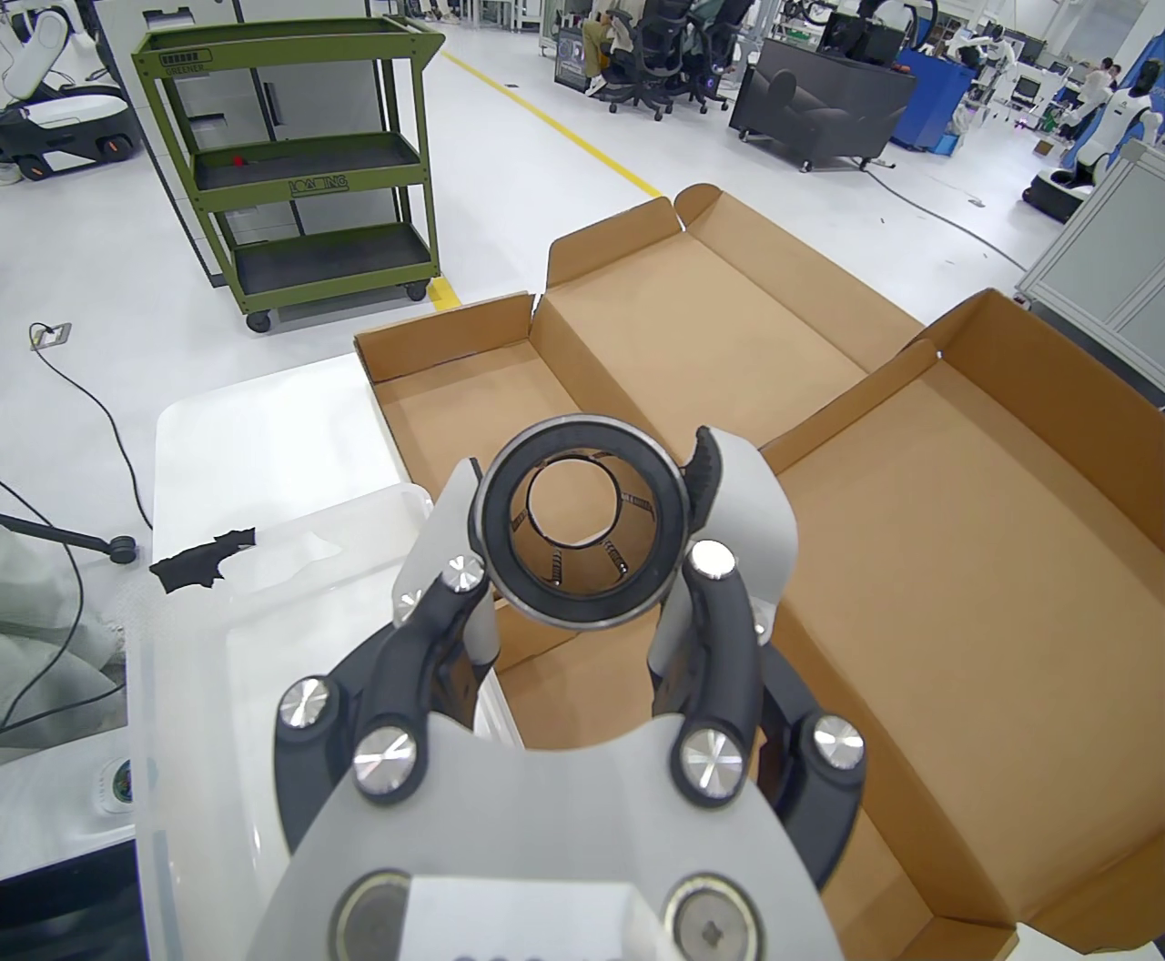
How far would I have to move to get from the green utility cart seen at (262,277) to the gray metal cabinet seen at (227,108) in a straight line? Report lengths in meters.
Roughly 0.492 metres
